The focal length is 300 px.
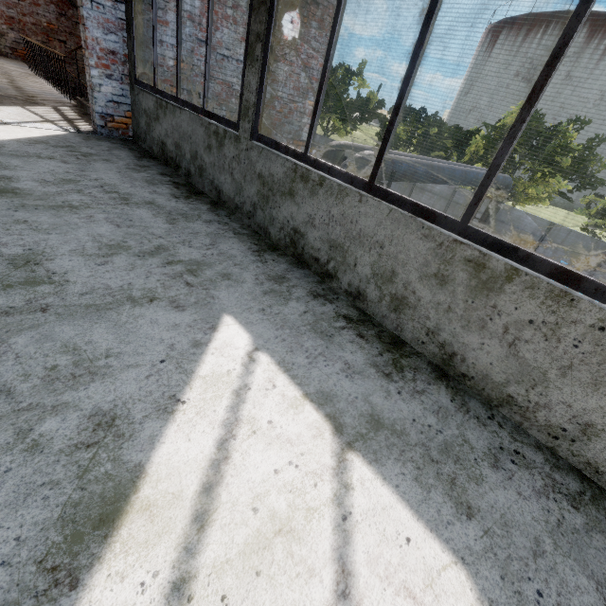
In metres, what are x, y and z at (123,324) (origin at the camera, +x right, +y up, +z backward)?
(-1.01, -0.12, -1.70)

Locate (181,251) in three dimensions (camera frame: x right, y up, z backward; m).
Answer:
(-1.01, 0.43, -2.51)

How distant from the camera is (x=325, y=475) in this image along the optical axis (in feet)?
4.19

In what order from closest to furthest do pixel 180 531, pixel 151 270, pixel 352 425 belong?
pixel 180 531 < pixel 352 425 < pixel 151 270

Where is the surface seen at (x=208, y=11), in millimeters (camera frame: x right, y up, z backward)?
(-935, 2890, -3008)

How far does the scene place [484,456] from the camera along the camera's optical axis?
155 centimetres

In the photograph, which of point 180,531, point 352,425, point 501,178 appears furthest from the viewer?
point 501,178

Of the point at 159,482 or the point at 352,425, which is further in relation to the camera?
the point at 352,425

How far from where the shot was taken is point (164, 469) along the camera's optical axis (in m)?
1.15

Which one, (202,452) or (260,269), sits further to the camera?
(260,269)

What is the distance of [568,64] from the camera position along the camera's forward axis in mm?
57625

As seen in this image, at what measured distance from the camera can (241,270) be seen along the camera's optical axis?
2496mm

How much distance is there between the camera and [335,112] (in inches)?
1037

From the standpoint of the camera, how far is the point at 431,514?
1.25 metres

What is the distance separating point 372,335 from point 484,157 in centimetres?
2440

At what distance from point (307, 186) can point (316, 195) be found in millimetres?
136

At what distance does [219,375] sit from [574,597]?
1.67m

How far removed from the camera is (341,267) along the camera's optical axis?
251cm

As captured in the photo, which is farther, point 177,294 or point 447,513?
point 177,294

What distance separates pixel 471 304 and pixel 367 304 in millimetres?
755

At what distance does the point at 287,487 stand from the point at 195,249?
2021mm

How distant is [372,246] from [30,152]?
4119 mm

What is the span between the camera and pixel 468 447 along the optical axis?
62.1 inches
